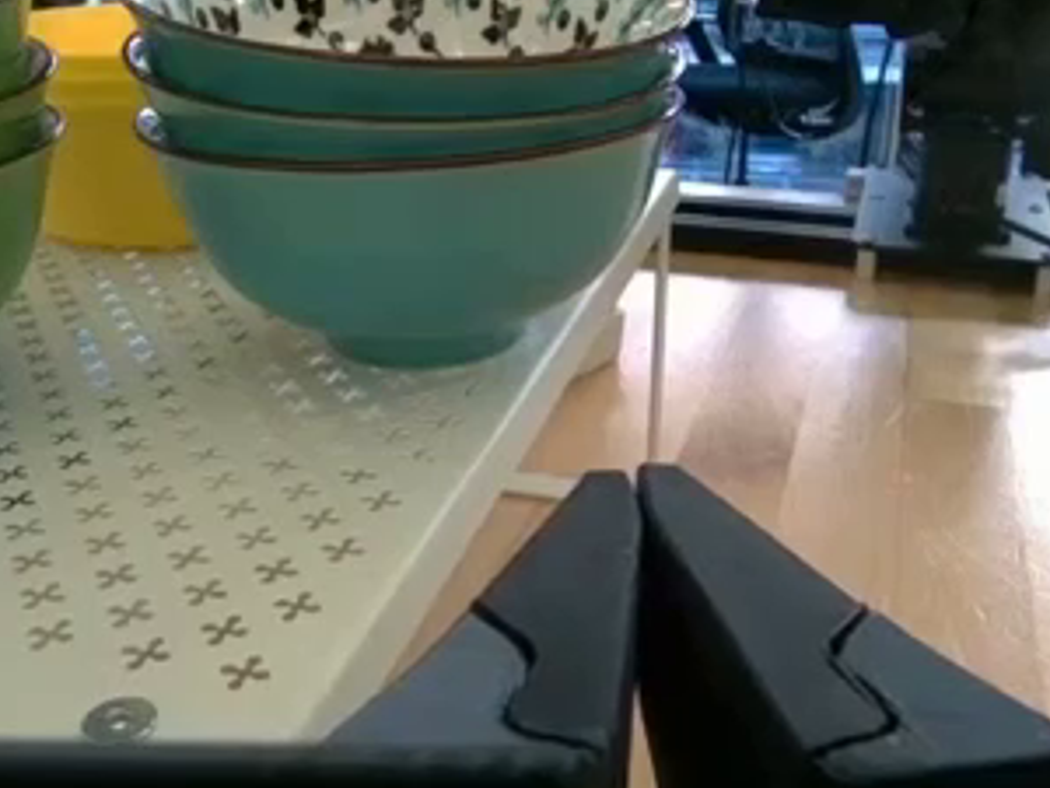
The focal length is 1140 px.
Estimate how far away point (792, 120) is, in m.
3.256
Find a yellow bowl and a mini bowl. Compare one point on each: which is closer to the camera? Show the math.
Yellow bowl: pixel (113, 211), depth ≈ 33.2 cm
Mini bowl: pixel (407, 257), depth ≈ 21.3 cm
Compare the depths: 21.3 < 33.2
Answer: mini bowl
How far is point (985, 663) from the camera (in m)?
0.366
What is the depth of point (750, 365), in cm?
60.2
